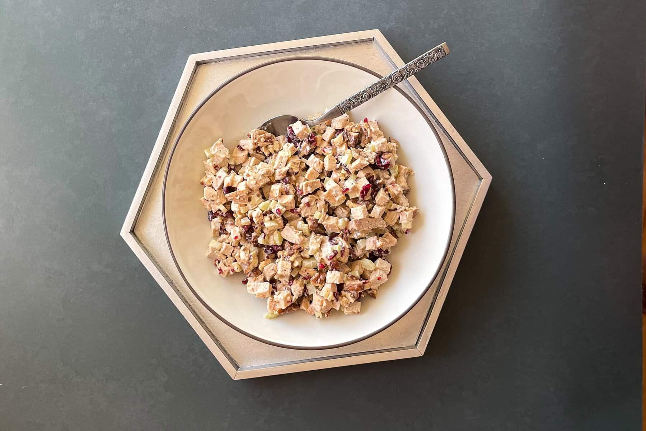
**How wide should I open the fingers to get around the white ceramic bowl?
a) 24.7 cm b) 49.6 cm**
a

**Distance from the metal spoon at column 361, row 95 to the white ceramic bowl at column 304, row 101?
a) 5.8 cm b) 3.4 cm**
a

